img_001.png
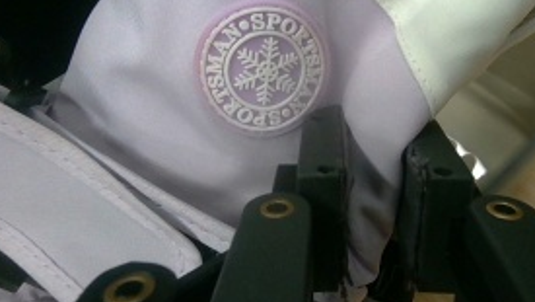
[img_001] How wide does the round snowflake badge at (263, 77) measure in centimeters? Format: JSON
{"estimate_cm": 2.7}
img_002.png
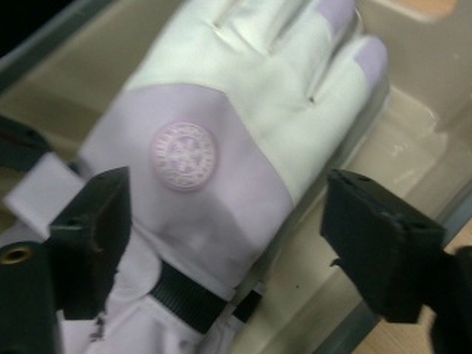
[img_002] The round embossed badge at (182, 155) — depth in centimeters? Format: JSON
{"estimate_cm": 13.5}
